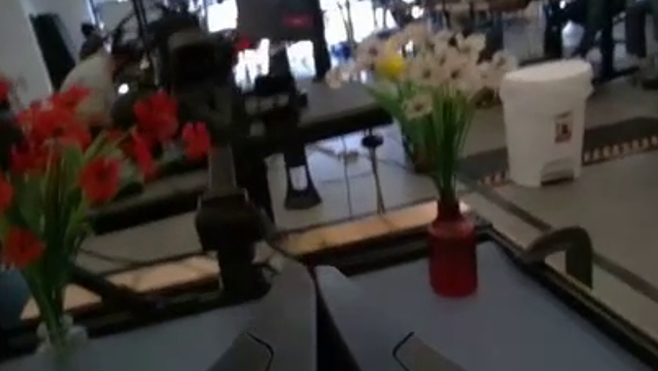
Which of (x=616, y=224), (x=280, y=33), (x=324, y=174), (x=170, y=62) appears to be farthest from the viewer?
(x=324, y=174)

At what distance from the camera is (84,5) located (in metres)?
4.980

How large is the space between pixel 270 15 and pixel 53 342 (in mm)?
950

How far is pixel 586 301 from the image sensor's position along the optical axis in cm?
62.5

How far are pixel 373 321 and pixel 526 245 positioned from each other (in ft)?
2.333

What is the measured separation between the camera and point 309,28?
1.083 metres

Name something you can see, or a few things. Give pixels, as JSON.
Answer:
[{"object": "clear vase", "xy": [59, 327]}]

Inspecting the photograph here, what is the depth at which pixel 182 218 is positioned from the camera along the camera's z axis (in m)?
1.072

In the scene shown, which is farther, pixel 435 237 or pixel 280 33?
pixel 280 33

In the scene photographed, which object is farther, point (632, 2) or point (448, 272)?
point (632, 2)

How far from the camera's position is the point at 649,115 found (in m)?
3.919

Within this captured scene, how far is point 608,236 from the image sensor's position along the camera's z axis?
8.077ft

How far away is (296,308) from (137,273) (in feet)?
2.797

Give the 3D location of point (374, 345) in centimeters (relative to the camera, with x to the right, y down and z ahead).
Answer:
(0.6, 2.1, 7.2)

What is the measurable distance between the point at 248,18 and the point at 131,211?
62.9 centimetres

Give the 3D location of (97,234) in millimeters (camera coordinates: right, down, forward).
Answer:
(-477, 101, 1038)

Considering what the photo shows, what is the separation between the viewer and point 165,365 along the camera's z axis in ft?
2.042

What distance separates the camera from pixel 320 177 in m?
3.741
